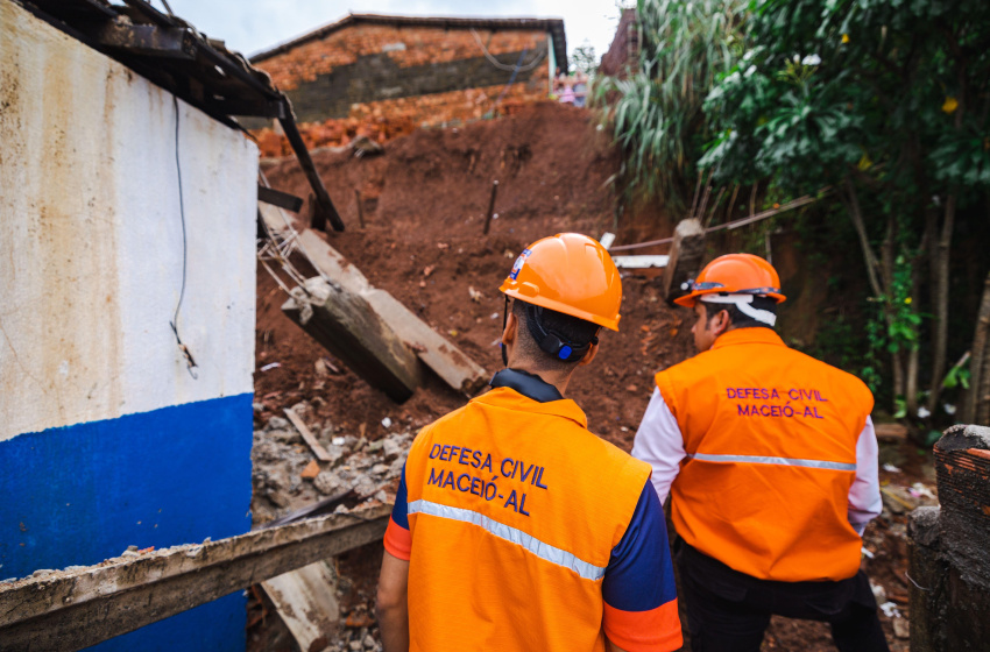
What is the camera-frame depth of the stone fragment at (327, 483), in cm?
363.7
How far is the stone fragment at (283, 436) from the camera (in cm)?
418.8
